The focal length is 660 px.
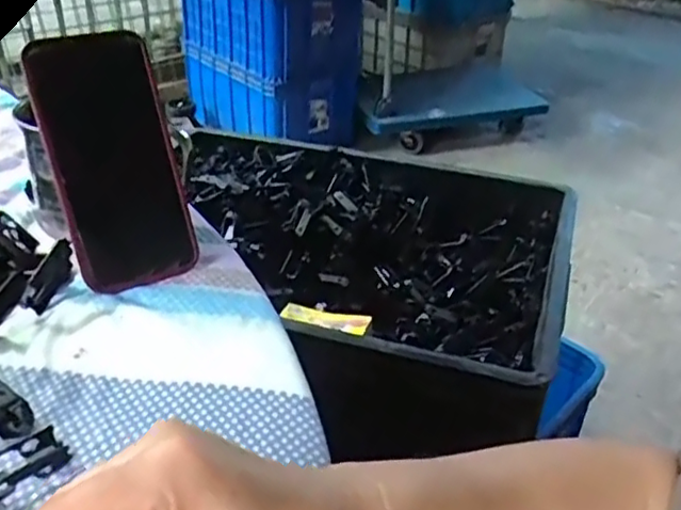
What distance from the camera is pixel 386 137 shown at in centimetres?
257.1

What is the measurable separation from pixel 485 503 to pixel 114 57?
33.9 centimetres

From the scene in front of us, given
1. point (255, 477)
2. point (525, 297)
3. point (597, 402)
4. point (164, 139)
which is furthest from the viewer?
point (597, 402)

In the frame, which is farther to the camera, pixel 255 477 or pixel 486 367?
pixel 486 367

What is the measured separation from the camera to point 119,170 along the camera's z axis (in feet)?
1.41

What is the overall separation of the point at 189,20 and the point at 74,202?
2.42 m

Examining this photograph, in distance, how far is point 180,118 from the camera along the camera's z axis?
2.73m

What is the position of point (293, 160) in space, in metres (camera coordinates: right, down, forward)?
(-0.072, -0.146, 1.023)

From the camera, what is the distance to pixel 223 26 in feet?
8.05

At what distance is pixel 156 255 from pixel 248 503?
26.4 centimetres

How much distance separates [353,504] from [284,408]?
0.13 meters

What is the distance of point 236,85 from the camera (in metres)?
2.49

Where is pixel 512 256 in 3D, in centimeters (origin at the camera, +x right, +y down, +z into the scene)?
(24.3, 0.2, 94.1)

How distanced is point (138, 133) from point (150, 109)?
19 millimetres

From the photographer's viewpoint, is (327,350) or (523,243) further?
(523,243)

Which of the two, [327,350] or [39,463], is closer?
[39,463]

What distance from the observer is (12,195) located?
533mm

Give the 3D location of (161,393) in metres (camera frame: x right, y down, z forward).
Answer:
(-0.098, 0.076, 0.363)

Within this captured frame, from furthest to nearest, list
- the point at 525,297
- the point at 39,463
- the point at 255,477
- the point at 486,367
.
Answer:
1. the point at 525,297
2. the point at 486,367
3. the point at 39,463
4. the point at 255,477

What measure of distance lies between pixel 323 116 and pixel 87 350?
7.343ft

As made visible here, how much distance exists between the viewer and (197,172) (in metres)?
0.98

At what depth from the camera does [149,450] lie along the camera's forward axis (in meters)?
0.21

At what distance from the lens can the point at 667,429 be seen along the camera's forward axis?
1.45 m
